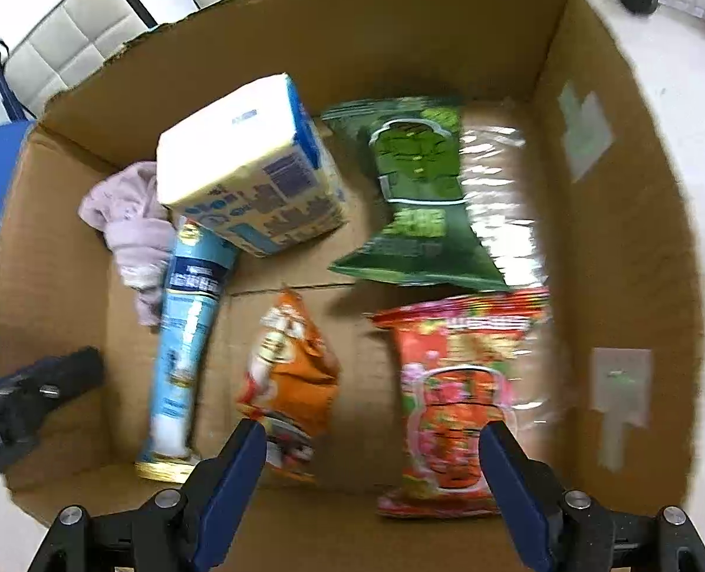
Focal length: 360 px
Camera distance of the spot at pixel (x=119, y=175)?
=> It's roughly 16.9 centimetres from the lens.
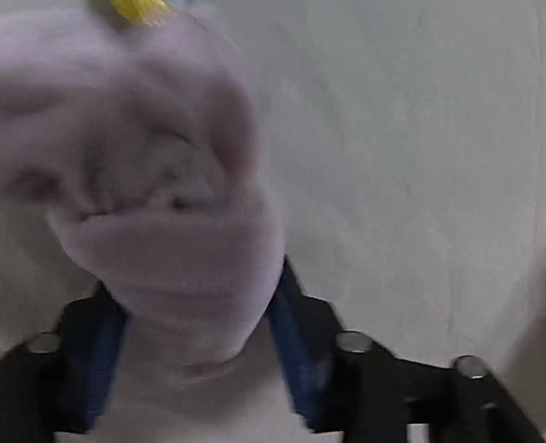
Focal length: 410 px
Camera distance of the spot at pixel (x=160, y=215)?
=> It's roughly 8.6 centimetres from the lens.
